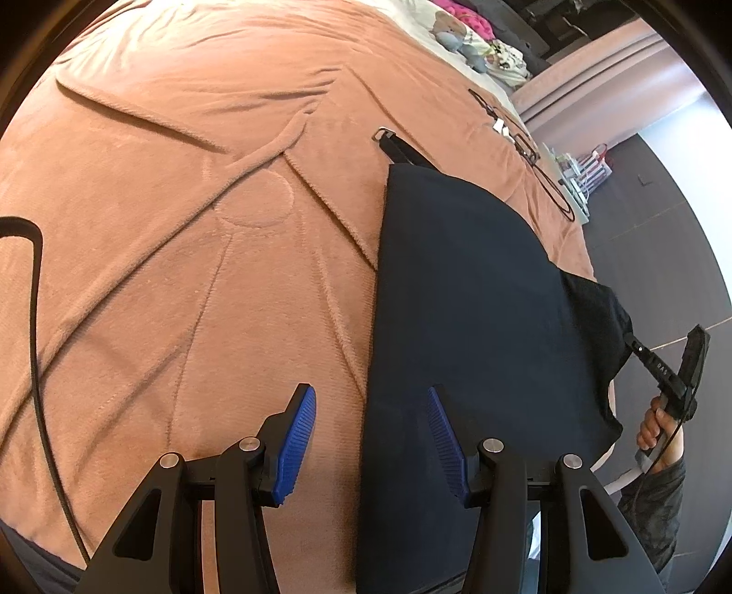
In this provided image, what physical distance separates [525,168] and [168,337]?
0.628m

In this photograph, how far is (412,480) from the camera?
130 millimetres

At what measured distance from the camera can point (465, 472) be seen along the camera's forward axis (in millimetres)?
67

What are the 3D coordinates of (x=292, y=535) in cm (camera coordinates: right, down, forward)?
(-3.7, 10.7, 10.7)

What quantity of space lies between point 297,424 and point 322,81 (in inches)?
13.00

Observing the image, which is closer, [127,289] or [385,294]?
[127,289]

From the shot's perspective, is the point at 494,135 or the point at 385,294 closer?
the point at 385,294

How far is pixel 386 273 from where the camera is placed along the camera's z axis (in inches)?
6.74

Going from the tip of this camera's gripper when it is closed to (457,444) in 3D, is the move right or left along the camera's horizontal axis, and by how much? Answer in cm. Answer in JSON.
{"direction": "right", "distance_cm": 2.7}

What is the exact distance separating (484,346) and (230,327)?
0.154 meters

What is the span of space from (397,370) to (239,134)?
193 mm

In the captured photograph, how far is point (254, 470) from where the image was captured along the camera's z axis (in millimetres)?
68

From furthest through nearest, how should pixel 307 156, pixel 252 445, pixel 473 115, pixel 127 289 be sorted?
1. pixel 473 115
2. pixel 307 156
3. pixel 127 289
4. pixel 252 445

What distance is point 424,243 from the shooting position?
0.606 ft

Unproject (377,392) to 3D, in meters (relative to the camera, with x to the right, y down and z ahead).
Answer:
(0.006, 0.039, 0.146)

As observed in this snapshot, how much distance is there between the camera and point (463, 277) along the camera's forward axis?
186 millimetres

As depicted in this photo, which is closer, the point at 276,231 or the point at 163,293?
the point at 163,293

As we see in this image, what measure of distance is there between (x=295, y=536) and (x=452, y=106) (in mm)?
580

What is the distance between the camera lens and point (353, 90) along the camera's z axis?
252 millimetres

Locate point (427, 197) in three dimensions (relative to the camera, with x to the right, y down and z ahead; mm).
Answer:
(47, -94, 201)

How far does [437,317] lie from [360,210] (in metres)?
0.092

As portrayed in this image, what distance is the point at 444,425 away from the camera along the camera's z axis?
0.285 feet

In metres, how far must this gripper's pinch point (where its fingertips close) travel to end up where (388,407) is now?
0.022

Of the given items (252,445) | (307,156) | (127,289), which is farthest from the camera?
(307,156)

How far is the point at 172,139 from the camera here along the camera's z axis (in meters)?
0.127

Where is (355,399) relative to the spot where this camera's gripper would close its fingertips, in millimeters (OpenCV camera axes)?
(-5, 8, 19)

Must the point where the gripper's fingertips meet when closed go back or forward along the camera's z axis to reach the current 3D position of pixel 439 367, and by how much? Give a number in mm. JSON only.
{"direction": "forward", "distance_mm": 30}
